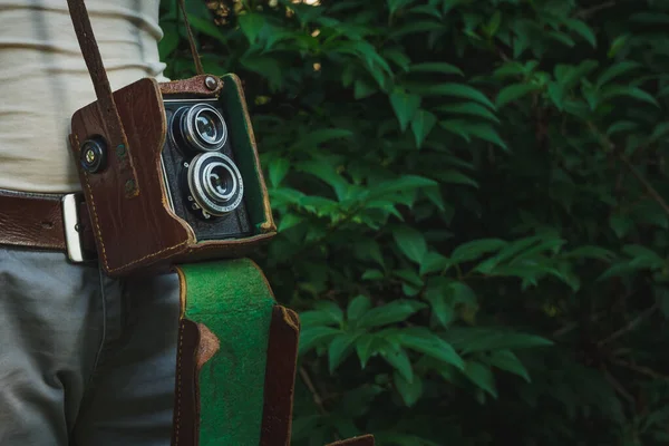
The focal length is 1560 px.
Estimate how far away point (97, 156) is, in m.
1.058
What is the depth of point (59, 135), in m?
1.075
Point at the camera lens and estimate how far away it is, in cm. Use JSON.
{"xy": [215, 183], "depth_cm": 107.1}
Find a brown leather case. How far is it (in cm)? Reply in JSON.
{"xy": [144, 186], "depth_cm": 105.1}
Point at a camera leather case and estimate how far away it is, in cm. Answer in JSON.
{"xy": [171, 174], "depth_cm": 106.5}
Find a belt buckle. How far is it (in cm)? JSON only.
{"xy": [73, 228], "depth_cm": 107.0}
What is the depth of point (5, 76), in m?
1.063
